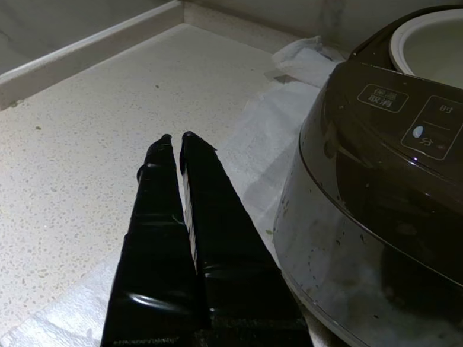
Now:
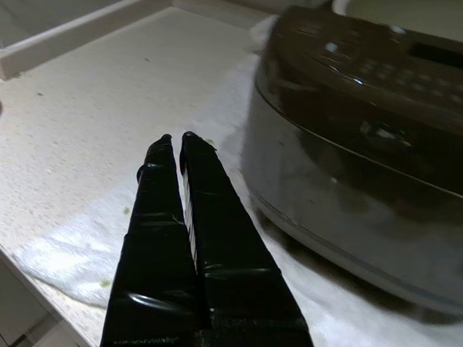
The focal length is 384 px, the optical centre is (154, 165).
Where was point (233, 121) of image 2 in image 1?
[256, 166]
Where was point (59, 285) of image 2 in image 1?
out of view
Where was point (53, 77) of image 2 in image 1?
[54, 107]
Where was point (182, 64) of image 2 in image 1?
[197, 93]
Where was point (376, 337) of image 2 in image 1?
out of view
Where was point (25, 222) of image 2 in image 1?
[16, 295]
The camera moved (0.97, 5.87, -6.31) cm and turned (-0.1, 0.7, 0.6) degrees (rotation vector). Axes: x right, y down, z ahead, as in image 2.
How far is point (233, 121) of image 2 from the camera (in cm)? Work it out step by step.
Match in image 1: (256, 166)
Lens distortion: small
Without the rotation = (256, 166) rotated by (0.1, -0.7, -0.6) degrees = (251, 164)
Disparity in y = 164 - 121 = 43 px
Pixels from centre = 164 - 165 = -1 px
Depth = (focal length × move down - pixels from centre × move ahead) / disparity = (384 × 5.87 - (-1) × (-6.31)) / 43 = (2254.08 - 6.31) / 43 = 2247.77 / 43 = 52.3 cm
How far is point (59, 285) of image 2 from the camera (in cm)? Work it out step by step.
Match in image 1: out of view, so can't triangulate
Depth by eye ≈ 34.6 cm
